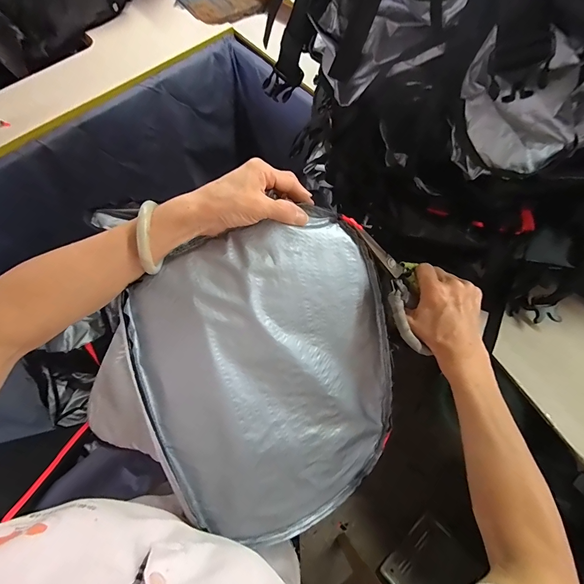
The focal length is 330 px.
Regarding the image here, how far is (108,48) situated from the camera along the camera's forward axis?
100.8 centimetres

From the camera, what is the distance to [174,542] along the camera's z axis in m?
0.251

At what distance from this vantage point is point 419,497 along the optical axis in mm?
1176

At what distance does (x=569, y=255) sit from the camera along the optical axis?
547 mm

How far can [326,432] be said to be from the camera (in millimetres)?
408

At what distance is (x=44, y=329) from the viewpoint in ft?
0.943

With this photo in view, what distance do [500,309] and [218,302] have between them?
629 millimetres

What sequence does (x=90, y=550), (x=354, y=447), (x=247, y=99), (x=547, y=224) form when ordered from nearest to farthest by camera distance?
(x=90, y=550)
(x=354, y=447)
(x=547, y=224)
(x=247, y=99)

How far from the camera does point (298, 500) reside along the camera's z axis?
398mm

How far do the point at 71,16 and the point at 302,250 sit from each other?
1182 mm

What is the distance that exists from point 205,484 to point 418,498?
3.664 ft

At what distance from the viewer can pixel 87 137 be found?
3.013 ft

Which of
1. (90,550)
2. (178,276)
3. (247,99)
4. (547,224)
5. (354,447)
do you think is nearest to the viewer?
(90,550)

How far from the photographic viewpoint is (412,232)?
57.0 centimetres

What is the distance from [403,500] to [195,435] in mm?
1151

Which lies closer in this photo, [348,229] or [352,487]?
[348,229]

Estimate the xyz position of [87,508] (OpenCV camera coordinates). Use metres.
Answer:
(-0.151, 0.161, 0.243)

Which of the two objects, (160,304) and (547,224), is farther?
(547,224)

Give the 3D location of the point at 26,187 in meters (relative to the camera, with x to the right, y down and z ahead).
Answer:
(-0.731, -0.288, 0.902)

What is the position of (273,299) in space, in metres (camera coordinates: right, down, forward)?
(-0.019, 0.008, 0.350)

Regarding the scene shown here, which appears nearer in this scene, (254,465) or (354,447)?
(254,465)

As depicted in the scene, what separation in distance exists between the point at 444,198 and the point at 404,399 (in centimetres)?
101.7

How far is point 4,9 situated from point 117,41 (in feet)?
0.932
